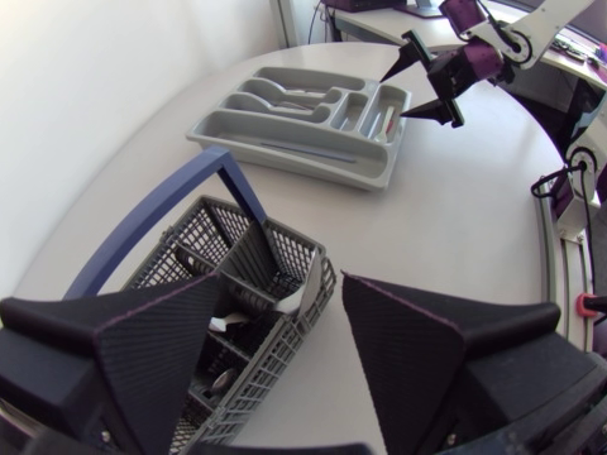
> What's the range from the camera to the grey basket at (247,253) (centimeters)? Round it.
About 27 cm
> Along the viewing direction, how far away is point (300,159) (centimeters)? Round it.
About 40 cm
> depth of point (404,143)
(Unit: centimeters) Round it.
About 46 cm
